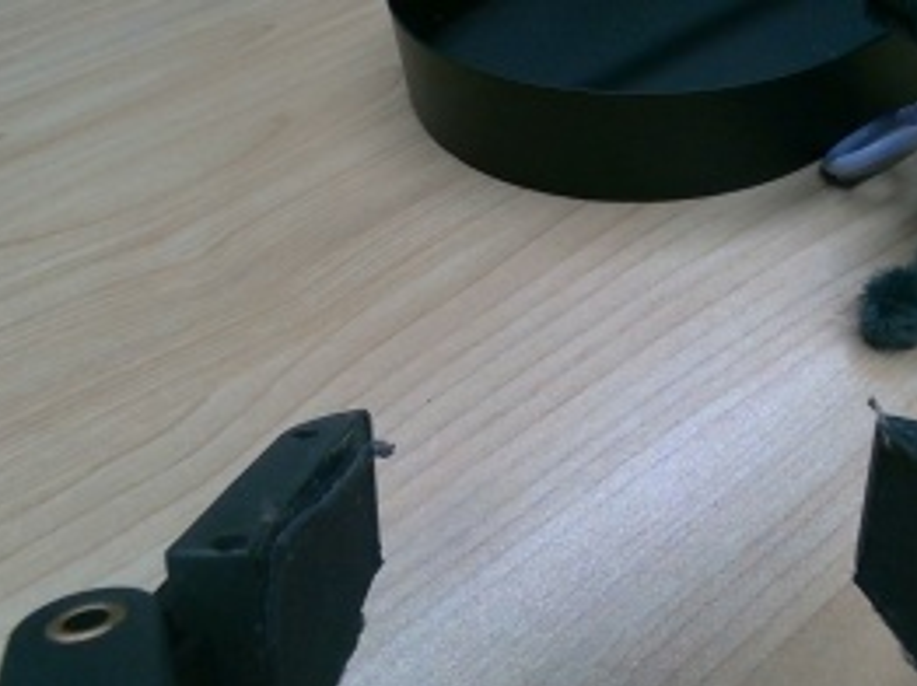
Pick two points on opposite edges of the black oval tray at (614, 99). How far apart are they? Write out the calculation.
Physical size ≈ 14.0 cm
Opposite edges: (414, 99), (911, 99)
Size in the image = 911 - 414 = 497 px
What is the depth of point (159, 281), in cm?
19.4
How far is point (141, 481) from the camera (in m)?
0.16
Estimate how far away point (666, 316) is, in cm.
17.5
